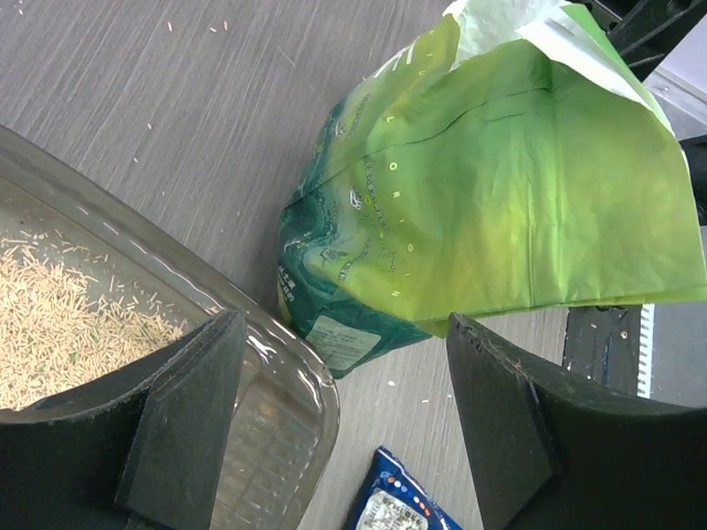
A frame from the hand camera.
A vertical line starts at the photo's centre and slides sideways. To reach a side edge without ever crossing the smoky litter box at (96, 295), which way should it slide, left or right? Right
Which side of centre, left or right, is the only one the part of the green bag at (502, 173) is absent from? Left
